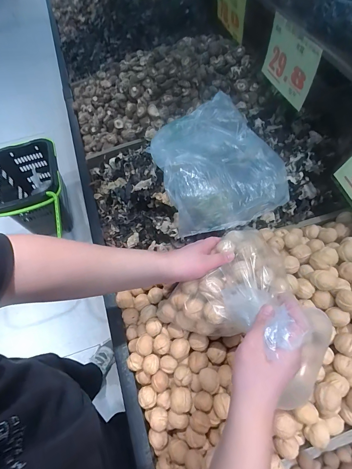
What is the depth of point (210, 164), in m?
0.55
